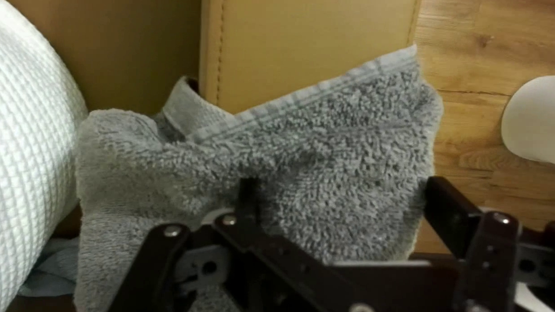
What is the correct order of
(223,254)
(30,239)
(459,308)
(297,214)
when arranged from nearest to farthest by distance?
(459,308), (223,254), (297,214), (30,239)

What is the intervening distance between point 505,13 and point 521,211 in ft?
1.895

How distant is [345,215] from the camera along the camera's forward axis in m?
0.144

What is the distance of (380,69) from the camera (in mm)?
156

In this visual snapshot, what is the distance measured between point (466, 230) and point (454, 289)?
31 millimetres

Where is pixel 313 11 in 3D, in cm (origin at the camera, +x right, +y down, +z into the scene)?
(1.7, -6.7, 15.4)

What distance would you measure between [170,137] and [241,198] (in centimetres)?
5.9

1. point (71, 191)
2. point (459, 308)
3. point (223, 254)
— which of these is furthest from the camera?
point (71, 191)

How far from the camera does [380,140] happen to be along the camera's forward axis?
148 mm

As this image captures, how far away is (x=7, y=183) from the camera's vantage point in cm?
23.9

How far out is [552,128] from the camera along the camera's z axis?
30.13 inches

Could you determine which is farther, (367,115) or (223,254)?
(367,115)

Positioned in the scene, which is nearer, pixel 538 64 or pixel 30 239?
pixel 30 239

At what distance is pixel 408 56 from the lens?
15.9cm

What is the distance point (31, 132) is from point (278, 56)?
224mm

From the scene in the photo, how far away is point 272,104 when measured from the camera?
0.153 m

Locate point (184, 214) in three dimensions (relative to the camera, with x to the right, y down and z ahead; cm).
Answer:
(-4.4, 2.8, 15.8)

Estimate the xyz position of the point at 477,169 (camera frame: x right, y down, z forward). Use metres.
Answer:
(0.577, 0.041, 0.947)

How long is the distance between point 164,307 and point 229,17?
0.407 feet

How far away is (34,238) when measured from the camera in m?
0.282

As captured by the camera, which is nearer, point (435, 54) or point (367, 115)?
point (367, 115)

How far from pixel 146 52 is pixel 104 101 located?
71 millimetres

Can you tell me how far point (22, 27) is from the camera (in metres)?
0.314
